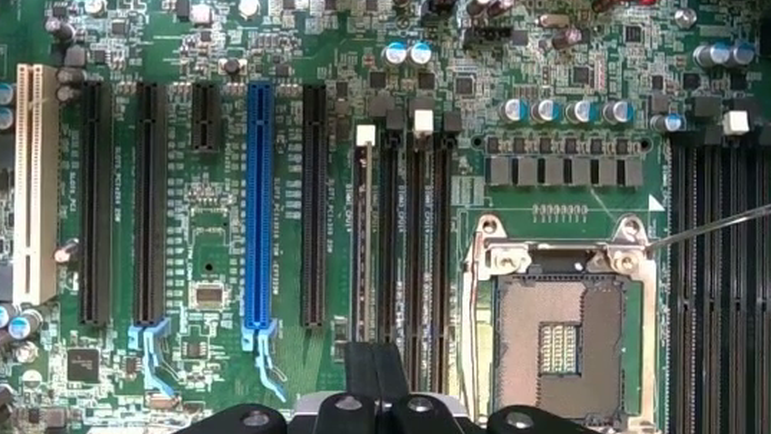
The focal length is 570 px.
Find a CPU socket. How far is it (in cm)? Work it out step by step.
Location: (559, 336)
Opposite edges: (495, 347), (620, 351)
Apparent size = sqrt((620 - 495)^2 + (351 - 347)^2) = 125 px
Actual size: about 4.9 cm
Depth = focal length * actual size / apparent size = 570 * 4.9 / 125 = 22.3 cm
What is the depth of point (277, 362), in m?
0.22
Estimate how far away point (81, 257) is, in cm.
20.5
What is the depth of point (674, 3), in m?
0.22
